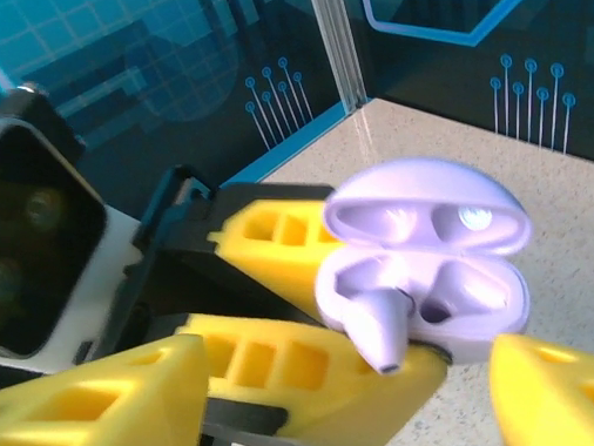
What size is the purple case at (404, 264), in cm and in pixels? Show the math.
True span ≈ 4.5 cm
Edges: (323, 262), (515, 268)
Span in pixels = √((515 - 323)² + (268 - 262)²) = 192 px
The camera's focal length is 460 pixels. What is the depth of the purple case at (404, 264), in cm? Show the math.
Distance from the camera = focal length × true span / span in pixels = 460 × 4.5 / 192 = 10.8 cm
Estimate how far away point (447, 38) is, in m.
0.694
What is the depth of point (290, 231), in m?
0.132
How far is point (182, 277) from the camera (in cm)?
14.5
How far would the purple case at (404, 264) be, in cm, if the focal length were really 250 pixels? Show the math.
Distance from the camera = focal length × true span / span in pixels = 250 × 4.5 / 192 = 5.9 cm
